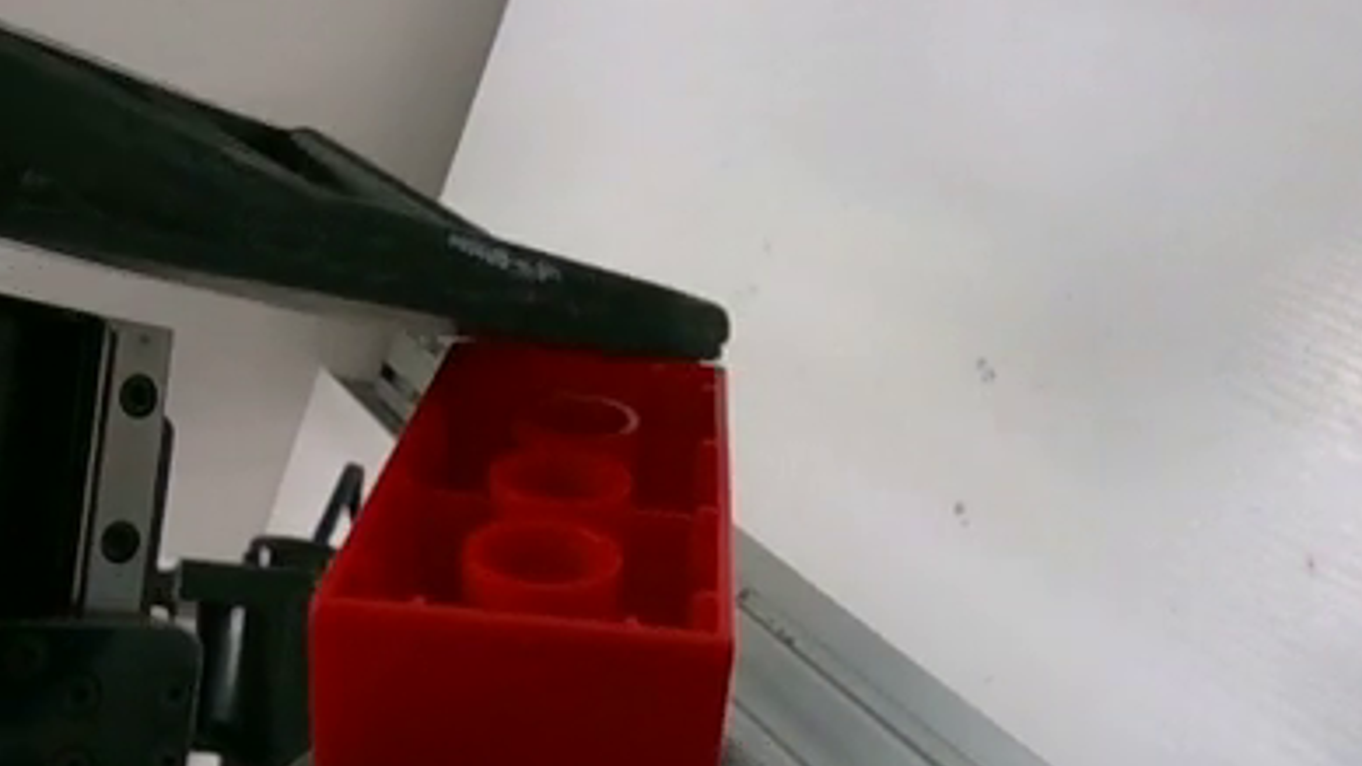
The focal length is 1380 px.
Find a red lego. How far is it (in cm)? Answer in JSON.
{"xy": [526, 592], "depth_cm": 10.5}
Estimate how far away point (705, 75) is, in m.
0.53
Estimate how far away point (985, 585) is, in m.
0.38
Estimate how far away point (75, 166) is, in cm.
12.5
